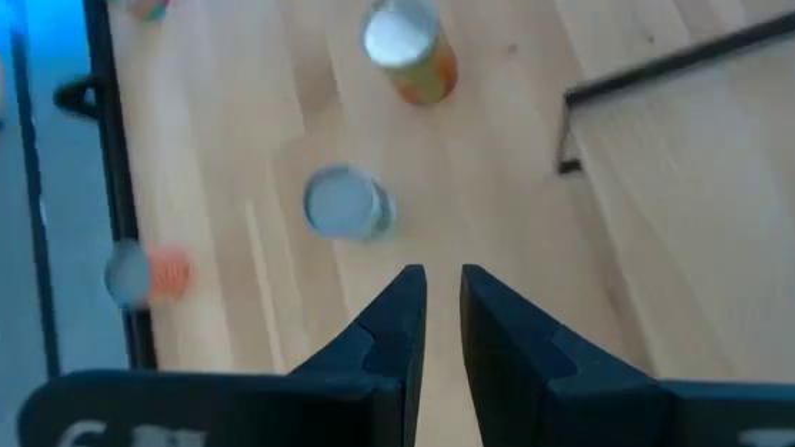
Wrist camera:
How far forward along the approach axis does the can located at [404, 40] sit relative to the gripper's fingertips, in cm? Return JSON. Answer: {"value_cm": 30.7}
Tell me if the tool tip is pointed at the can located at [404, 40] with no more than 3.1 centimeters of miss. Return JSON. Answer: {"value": false}
